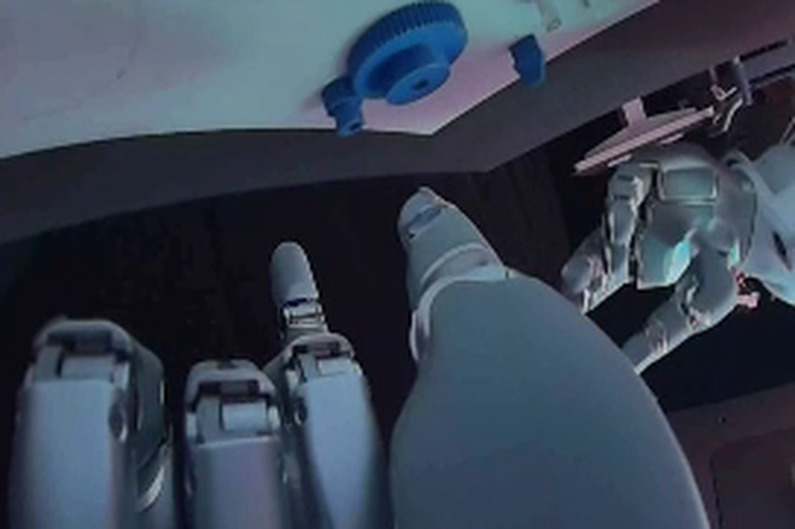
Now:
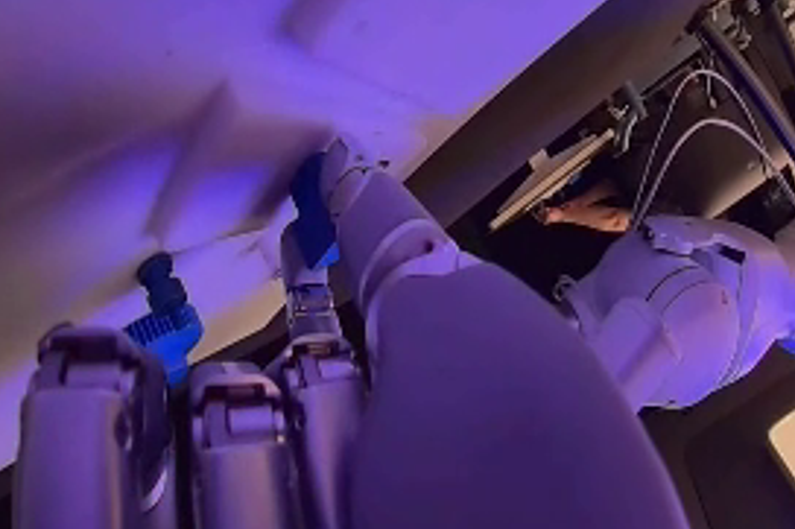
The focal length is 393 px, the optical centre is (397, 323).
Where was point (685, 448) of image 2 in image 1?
[711, 456]
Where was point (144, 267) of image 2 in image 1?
out of view
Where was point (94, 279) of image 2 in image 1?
out of view
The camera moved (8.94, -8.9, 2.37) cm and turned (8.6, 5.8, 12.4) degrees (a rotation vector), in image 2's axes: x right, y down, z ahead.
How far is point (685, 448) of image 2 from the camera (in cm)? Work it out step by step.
In image 1: (711, 456)
Lens distortion: too large to triangulate
Estimated depth ≈ 214.6 cm
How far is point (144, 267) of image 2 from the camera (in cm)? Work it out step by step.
In image 1: out of view, so can't triangulate
Estimated depth ≈ 11.9 cm
